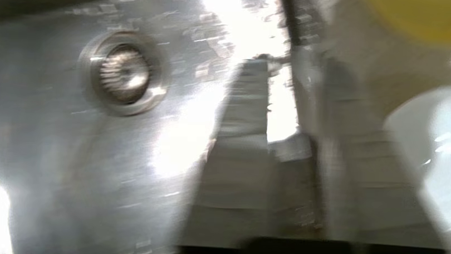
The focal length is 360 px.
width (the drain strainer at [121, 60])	10.9 cm.
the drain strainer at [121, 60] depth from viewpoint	50.2 cm.
